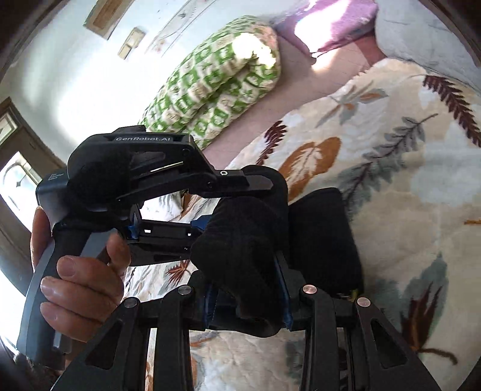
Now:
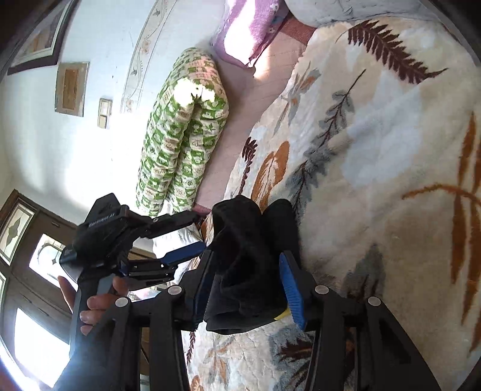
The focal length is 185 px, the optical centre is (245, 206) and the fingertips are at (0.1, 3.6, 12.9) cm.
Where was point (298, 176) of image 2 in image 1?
[357, 173]
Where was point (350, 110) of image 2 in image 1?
[420, 138]
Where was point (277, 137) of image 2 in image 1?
[322, 130]
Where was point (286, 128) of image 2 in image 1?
[335, 126]
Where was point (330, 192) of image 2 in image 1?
[395, 199]
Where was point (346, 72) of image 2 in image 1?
[419, 107]
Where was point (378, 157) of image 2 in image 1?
[446, 185]
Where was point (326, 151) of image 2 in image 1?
[398, 161]
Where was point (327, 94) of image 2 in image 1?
[394, 115]
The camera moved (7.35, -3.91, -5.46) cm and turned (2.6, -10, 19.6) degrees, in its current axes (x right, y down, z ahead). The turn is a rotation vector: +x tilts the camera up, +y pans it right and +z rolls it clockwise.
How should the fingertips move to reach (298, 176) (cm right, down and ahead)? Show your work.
Same point in image 1: (357, 173)
Lens distortion: too large to triangulate
Estimated depth ≈ 22.4 cm
Right of the camera ≈ 6.7 cm
Down from the camera ≈ -3.8 cm
Offset = (right, down, depth) - fingertips = (6.7, -3.8, 22.4) - (0.1, 3.6, 12.9) = (6.6, -7.4, 9.5) cm
Between the fingers? no
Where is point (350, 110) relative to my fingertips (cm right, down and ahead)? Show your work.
Same point in image 1: (420, 138)
Lens distortion: too large to triangulate
Estimated depth ≈ 15.3 cm
Right of the camera ≈ 11.0 cm
Down from the camera ≈ -10.2 cm
Offset = (right, down, depth) - fingertips = (11.0, -10.2, 15.3) - (0.1, 3.6, 12.9) = (10.9, -13.8, 2.4) cm
Between the fingers? no
